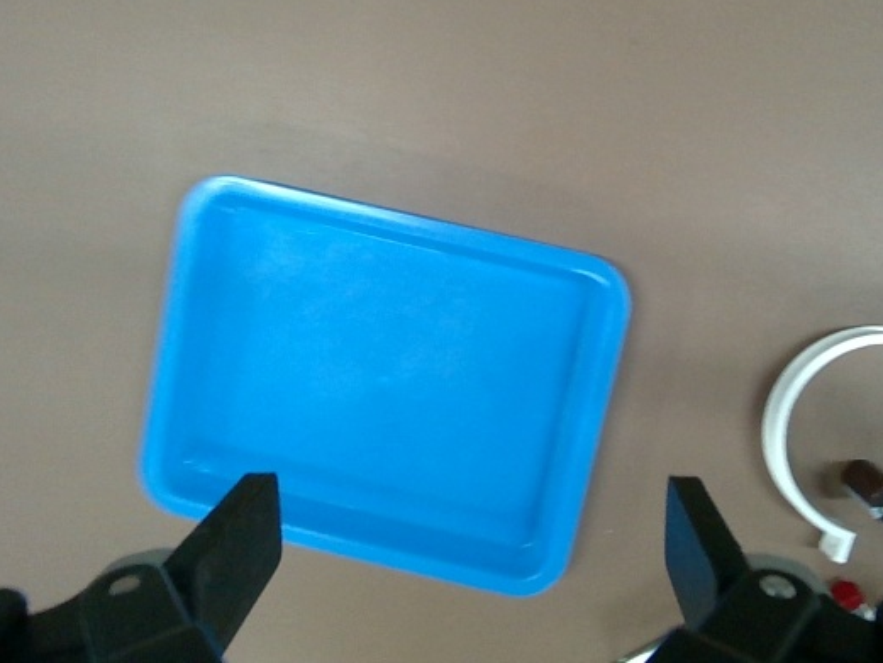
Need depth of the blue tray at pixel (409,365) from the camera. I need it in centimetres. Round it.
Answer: 51 centimetres
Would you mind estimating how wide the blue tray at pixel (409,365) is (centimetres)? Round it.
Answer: 34 centimetres
